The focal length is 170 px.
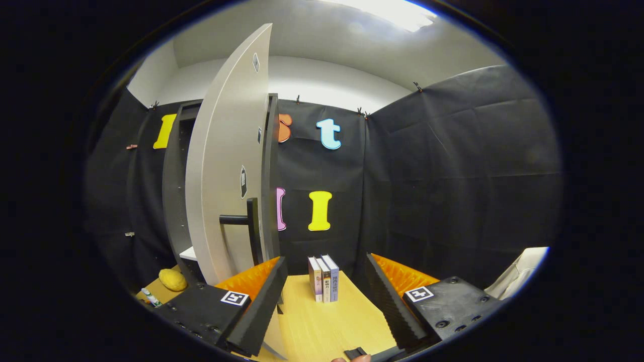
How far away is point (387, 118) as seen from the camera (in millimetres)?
1012

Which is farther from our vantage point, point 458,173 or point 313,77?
point 313,77

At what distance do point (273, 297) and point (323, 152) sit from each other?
110.6 cm

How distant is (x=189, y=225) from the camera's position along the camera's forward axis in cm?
8.6

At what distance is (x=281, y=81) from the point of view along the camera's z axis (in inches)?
41.04

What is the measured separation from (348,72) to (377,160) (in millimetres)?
1217

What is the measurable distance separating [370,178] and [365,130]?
47.7 centimetres

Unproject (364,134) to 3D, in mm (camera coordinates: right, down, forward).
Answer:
(347, -473, 1260)

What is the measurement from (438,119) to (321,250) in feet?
3.934

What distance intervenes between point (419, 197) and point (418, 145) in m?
0.327

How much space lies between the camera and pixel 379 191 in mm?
1049

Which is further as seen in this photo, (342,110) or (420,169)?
(342,110)

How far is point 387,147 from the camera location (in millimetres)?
1010

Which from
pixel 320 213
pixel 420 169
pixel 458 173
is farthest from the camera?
pixel 320 213

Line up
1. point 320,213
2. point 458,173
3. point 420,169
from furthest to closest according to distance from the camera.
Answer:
point 320,213, point 420,169, point 458,173

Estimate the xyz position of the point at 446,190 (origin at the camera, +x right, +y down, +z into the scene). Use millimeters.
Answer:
(574, 31, 593)

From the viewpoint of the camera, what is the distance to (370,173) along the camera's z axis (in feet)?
3.776

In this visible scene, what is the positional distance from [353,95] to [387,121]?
573mm

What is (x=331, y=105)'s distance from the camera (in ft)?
4.004

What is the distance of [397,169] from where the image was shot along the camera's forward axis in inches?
36.24

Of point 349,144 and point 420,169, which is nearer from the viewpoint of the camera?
point 420,169

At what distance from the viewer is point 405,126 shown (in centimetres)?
85.5

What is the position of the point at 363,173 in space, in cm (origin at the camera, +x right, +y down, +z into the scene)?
(30.9, -10.3, 121.8)
